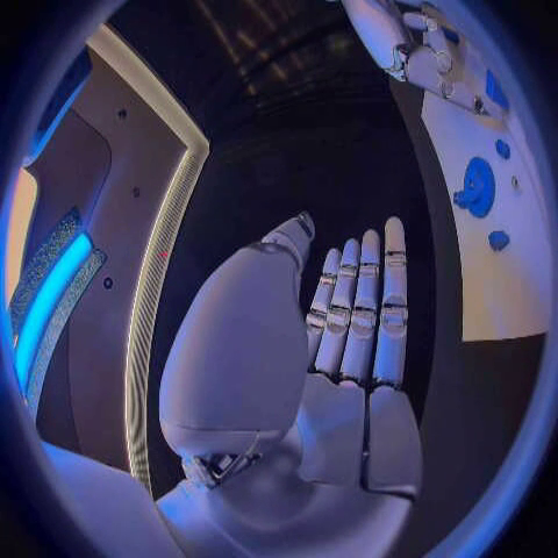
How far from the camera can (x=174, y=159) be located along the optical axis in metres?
1.246

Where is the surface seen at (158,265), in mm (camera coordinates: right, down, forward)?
(-1045, -88, 1102)

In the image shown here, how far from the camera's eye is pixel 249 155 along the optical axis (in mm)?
1054

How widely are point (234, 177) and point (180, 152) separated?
919mm

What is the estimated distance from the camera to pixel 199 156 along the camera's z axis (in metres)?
1.394

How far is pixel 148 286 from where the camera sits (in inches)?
40.94

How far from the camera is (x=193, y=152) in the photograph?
4.506 feet

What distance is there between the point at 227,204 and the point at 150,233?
80.8 cm

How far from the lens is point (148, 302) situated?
1023mm

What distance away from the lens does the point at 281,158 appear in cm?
89.6

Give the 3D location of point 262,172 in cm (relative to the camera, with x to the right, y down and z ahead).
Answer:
(-12.4, -55.4, 93.6)

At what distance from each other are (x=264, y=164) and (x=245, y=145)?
36.3cm

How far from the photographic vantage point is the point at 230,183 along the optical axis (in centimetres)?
105.1

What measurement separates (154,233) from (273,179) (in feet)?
3.687

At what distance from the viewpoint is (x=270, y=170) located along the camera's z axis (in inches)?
35.88

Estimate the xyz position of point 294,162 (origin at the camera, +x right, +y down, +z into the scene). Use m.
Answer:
(0.082, -0.560, 0.845)
